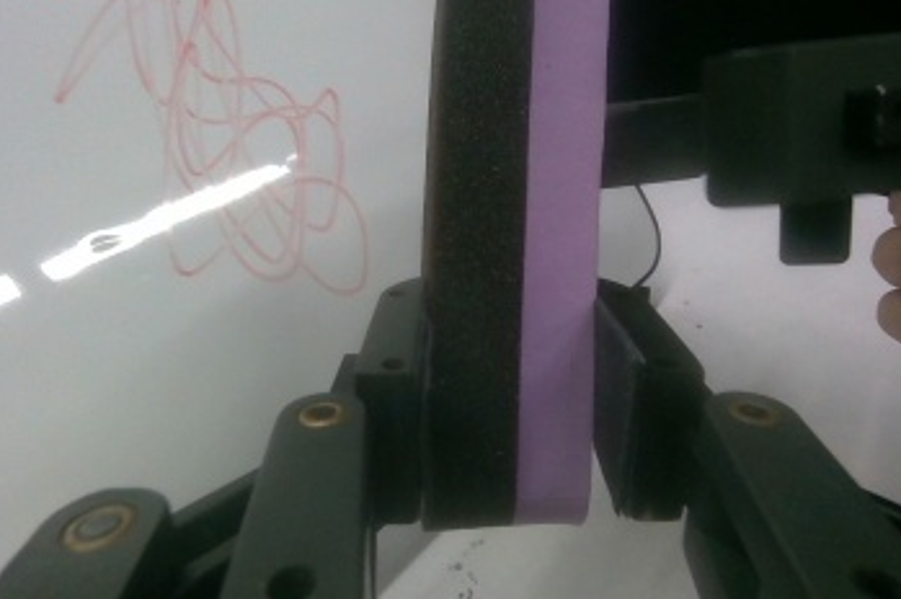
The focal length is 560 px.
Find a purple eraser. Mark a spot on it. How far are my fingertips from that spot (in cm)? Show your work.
Where the fingertips would meet: pixel (499, 326), depth ~ 11.4 cm
Purple eraser: pixel (520, 238), depth ~ 8.2 cm
Ahead = object depth - fingertip depth = 8.2 - 11.4 = -3.2 cm
Right of the fingertips ~ 0.0 cm
Down from the fingertips ~ -1.5 cm
Distance = sqrt(ahead**2 + right**2 + down**2) = sqrt((-3.2)**2 + 0.0**2 + (-1.5)**2) = 3.5 cm
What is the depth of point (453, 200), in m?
0.082
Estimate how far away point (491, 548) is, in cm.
21.4
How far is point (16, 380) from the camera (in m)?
0.150
